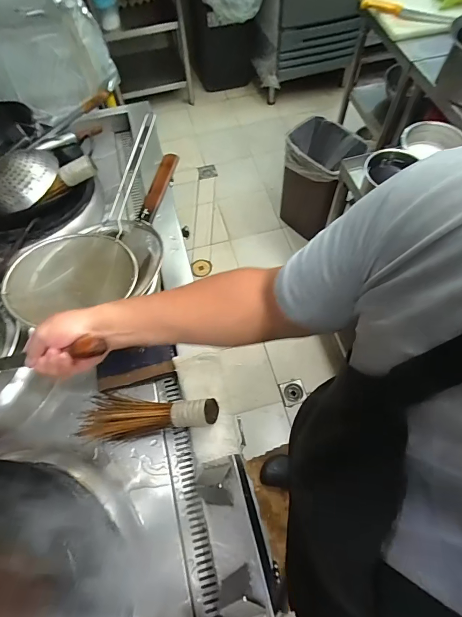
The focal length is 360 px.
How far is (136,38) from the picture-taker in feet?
7.119

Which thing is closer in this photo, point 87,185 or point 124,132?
point 87,185

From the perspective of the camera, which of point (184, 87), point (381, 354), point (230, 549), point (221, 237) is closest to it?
point (381, 354)

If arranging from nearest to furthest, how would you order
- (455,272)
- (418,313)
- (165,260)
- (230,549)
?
(455,272)
(418,313)
(230,549)
(165,260)

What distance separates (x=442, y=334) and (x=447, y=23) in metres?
1.714

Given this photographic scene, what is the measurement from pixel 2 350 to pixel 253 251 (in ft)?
4.317

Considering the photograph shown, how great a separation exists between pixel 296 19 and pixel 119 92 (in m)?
1.118

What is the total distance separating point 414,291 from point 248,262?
1.683m

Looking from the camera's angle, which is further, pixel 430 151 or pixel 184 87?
pixel 184 87

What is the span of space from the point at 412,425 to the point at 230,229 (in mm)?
1903

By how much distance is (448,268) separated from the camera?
0.229 metres

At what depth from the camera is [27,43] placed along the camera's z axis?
3.364ft

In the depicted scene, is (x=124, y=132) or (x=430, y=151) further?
(x=124, y=132)

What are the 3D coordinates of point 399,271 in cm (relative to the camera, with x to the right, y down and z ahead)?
(12.0, -2.7, 25.3)

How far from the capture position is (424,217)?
0.237m

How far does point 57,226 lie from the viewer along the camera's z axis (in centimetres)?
94.1

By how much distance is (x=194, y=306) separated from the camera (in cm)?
47.4

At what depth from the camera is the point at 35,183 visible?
34.65 inches

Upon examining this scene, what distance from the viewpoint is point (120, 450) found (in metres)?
0.770

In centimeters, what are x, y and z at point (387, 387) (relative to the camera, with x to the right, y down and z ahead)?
(12.7, 6.4, 28.8)

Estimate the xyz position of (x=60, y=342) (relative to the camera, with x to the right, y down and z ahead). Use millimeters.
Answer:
(-229, 46, 477)

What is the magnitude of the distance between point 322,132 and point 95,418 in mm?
1465

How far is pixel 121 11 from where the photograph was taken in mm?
2088
